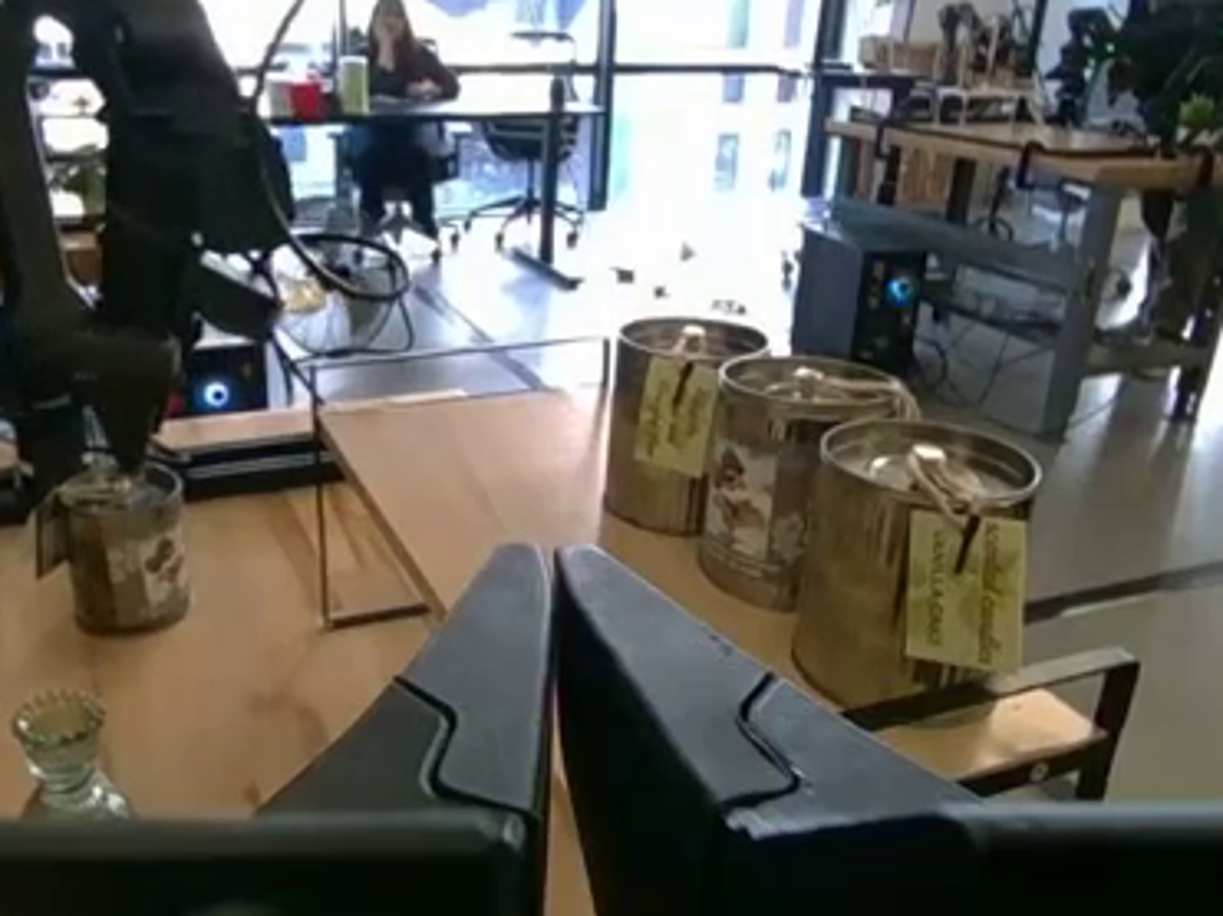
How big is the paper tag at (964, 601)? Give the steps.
Physical size ~ 4.4 cm
Edges: (960, 662), (969, 530)
Size in the image = sqrt((969 - 960)**2 + (662 - 530)**2) = 132 px
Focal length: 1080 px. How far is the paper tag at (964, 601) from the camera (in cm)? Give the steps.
Distance from the camera = focal length * physical size / size in the image = 1080 * 4.4 / 132 = 36.0 cm
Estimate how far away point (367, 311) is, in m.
3.743
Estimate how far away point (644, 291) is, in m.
3.983
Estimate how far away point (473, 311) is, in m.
3.758
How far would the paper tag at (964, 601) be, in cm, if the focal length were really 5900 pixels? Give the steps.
Distance from the camera = focal length * physical size / size in the image = 5900 * 4.4 / 132 = 196.7 cm
